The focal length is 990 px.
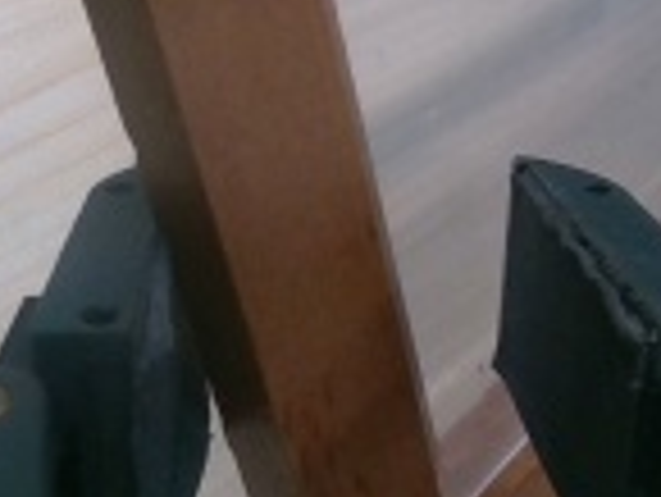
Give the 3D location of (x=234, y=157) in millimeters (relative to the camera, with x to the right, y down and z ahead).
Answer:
(-8, -7, 76)

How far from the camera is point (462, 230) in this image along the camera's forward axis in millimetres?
109

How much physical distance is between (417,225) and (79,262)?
0.04 m

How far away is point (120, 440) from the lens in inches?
2.81

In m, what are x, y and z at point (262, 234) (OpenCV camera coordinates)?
(-0.006, -0.001, 0.079)

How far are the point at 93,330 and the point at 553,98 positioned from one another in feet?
0.25

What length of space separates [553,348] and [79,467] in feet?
0.14

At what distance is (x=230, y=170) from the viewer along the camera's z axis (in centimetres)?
7.5

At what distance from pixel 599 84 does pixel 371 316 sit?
0.07 meters

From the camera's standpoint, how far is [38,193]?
0.658 ft

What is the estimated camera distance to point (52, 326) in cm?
7.0

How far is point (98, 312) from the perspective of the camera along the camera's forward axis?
7.2cm

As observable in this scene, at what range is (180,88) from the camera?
2.80 inches

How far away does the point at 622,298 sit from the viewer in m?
0.08

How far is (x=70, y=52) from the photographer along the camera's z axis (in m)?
0.23

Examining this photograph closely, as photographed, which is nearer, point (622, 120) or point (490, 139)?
point (490, 139)

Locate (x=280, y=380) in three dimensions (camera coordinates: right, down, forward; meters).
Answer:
(-0.004, 0.011, 0.082)

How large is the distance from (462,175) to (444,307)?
1.4 cm
